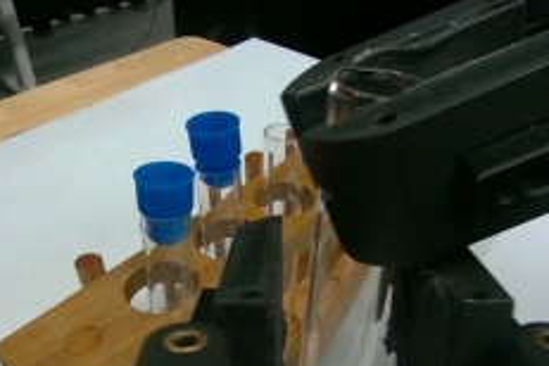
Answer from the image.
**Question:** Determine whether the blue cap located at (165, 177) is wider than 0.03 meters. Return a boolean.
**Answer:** False

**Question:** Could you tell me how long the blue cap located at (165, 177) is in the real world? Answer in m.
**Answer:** 0.023 meters

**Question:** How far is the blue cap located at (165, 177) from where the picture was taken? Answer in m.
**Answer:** 0.141 meters

